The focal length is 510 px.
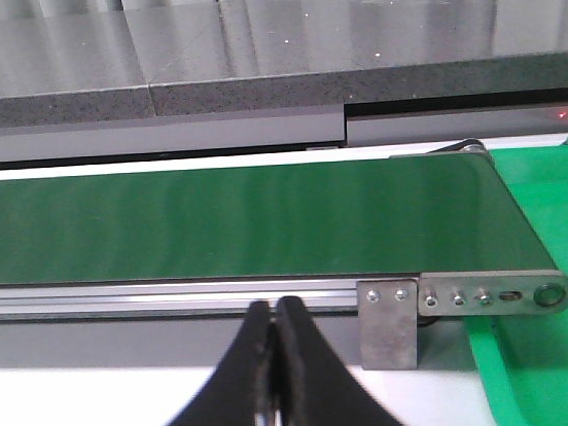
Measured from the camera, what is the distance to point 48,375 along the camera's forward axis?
13.49 inches

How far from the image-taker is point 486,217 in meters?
0.33

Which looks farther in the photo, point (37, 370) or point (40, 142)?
point (40, 142)

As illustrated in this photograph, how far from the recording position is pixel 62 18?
1.01 meters

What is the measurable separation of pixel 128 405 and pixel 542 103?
52.0 centimetres

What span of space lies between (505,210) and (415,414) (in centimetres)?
14.0

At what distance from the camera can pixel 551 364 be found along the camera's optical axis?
12.18 inches

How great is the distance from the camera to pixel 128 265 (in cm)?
32.0

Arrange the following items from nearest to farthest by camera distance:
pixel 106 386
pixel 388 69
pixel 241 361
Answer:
pixel 241 361 → pixel 106 386 → pixel 388 69

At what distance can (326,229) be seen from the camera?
0.33 metres

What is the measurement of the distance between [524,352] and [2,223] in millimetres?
373

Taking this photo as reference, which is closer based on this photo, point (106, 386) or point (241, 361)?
point (241, 361)

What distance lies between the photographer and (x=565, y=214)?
1.445 ft

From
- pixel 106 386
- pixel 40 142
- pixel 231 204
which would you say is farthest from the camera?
pixel 40 142

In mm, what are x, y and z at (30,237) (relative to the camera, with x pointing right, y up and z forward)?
(-181, -17, 360)

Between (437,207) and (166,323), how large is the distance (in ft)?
0.69

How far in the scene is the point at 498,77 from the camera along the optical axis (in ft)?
1.76

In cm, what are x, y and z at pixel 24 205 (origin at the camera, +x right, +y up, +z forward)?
(-20.7, 0.6, 40.3)

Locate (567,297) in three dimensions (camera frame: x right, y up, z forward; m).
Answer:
(0.153, -0.046, 0.281)

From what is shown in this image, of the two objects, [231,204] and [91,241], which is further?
[231,204]

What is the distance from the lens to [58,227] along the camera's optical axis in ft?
1.21

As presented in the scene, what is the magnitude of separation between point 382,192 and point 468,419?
0.505 ft

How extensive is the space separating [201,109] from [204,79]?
33mm
